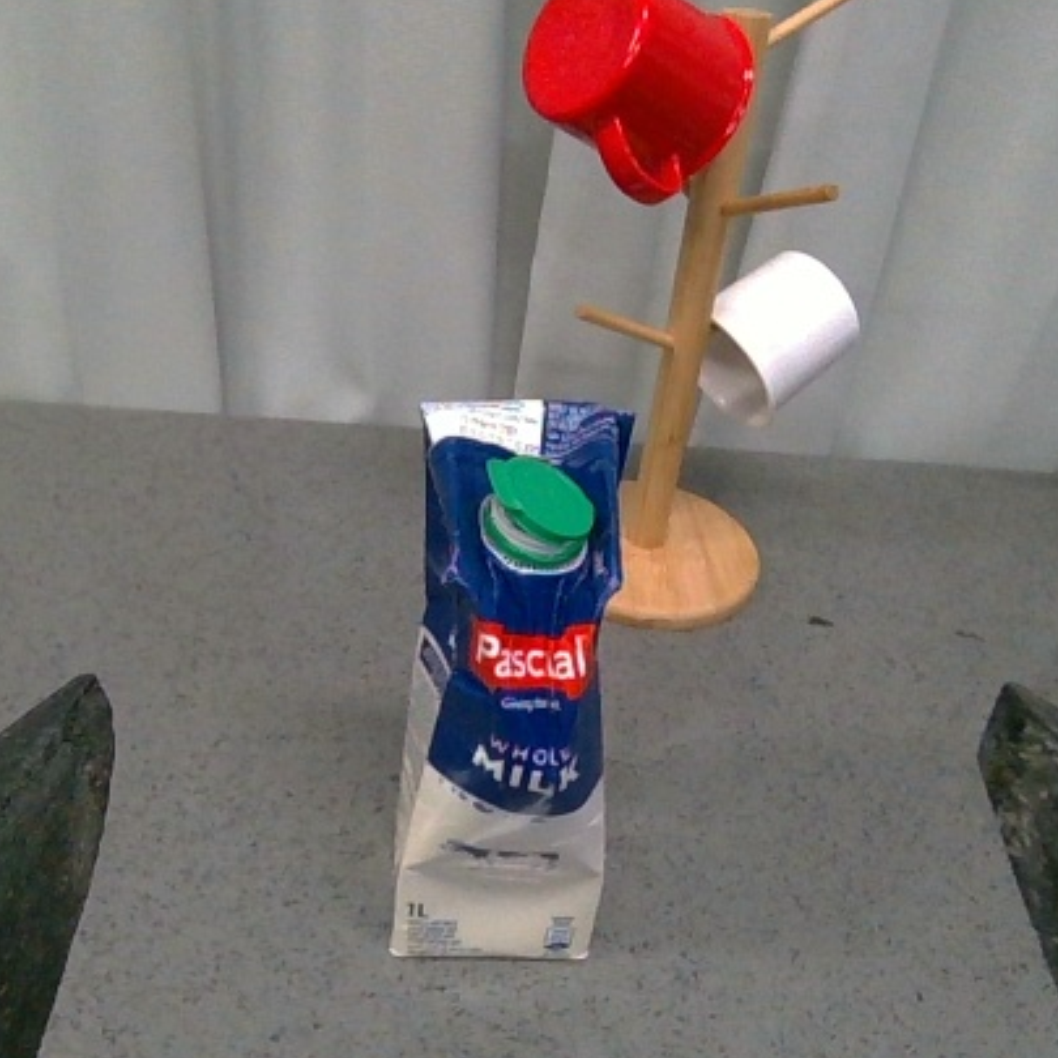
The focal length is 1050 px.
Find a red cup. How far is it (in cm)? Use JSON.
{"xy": [638, 71], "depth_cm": 39.2}
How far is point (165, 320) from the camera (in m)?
0.688
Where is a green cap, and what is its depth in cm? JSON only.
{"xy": [539, 515], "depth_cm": 28.6}
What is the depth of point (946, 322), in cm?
66.9
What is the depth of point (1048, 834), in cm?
9.0
